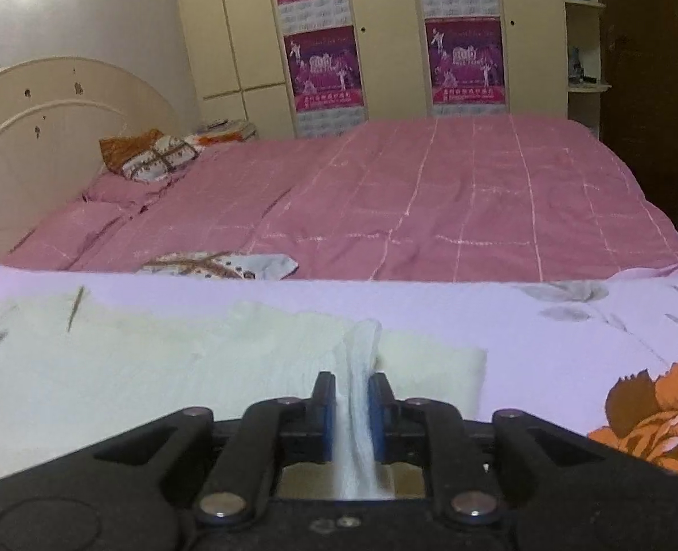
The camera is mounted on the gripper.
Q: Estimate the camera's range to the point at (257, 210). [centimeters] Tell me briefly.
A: The point at (257, 210) sits 122.4 cm from the camera.
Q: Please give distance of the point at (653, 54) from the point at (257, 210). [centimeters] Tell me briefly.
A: The point at (653, 54) and the point at (257, 210) sit about 273.5 cm from each other.
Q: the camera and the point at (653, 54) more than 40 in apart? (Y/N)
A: Y.
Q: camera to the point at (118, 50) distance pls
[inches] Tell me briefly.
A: The point at (118, 50) lies at roughly 68.0 in from the camera.
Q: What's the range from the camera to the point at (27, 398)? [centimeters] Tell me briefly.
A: Seen from the camera, the point at (27, 398) lies at a depth of 19.0 cm.
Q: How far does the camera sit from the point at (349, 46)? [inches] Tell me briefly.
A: The estimated depth of the point at (349, 46) from the camera is 82.8 in.
